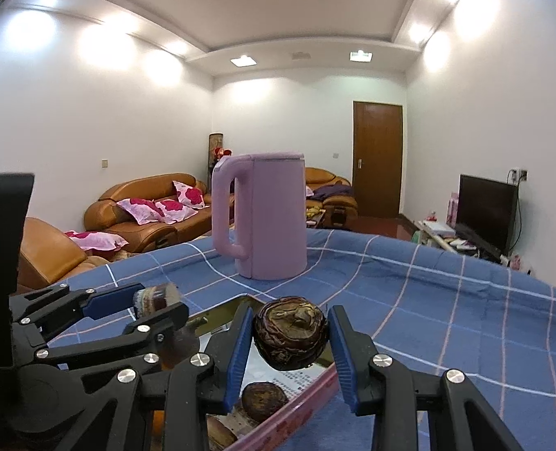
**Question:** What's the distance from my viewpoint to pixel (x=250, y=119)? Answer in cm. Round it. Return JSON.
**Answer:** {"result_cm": 430}

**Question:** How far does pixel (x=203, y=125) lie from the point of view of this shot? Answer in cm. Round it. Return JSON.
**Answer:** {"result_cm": 423}

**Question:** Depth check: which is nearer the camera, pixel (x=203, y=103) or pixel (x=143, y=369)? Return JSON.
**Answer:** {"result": "pixel (x=143, y=369)"}

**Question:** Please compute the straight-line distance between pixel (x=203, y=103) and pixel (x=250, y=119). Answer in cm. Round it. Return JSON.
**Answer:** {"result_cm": 94}

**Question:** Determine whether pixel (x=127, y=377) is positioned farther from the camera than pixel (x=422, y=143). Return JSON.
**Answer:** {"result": false}

